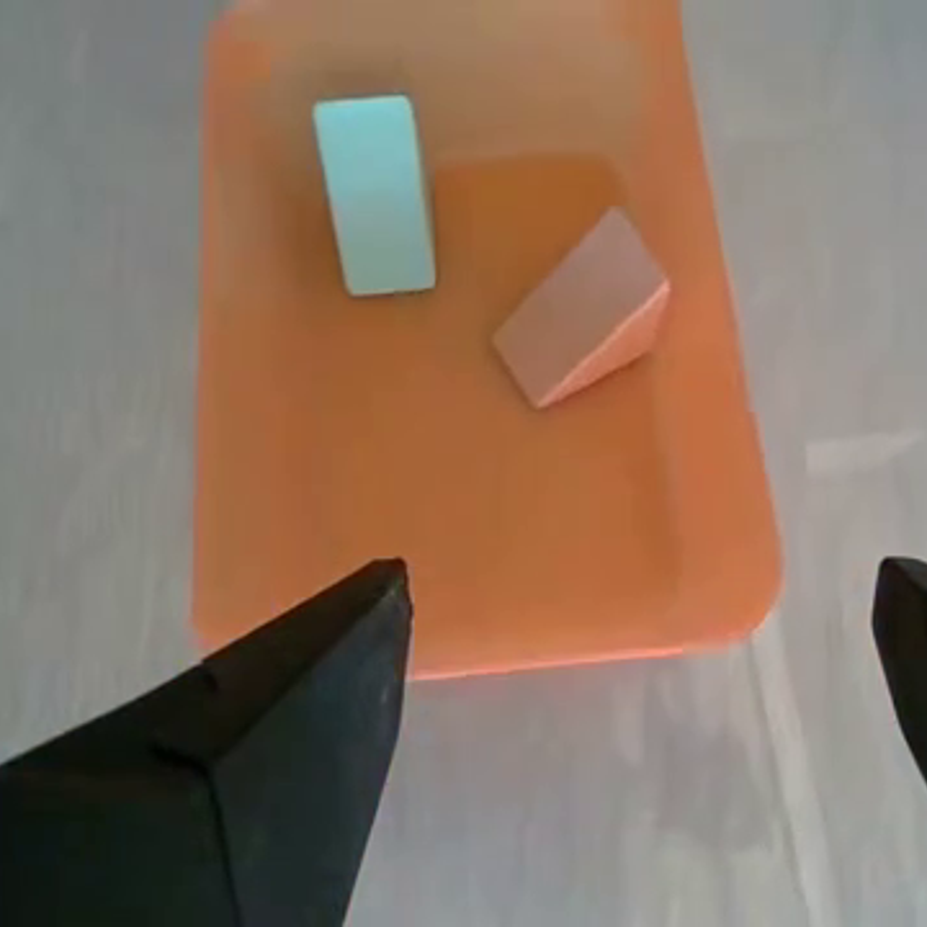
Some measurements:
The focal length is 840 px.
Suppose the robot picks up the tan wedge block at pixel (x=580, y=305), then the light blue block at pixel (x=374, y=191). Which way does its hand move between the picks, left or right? left
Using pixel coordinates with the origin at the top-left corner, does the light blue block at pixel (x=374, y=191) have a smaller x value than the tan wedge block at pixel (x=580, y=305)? yes
